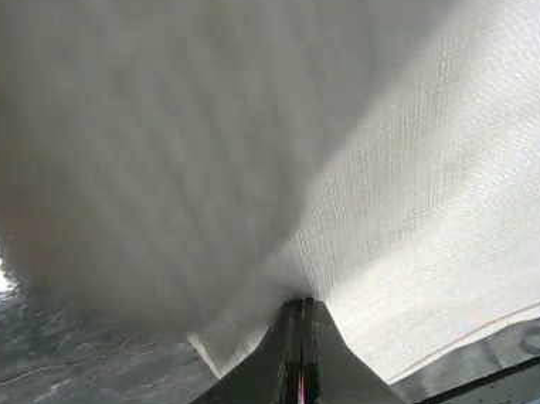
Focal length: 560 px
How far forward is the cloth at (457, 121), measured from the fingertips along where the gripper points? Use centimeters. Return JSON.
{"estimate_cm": 1.0}
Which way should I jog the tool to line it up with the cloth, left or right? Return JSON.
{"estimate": "right"}
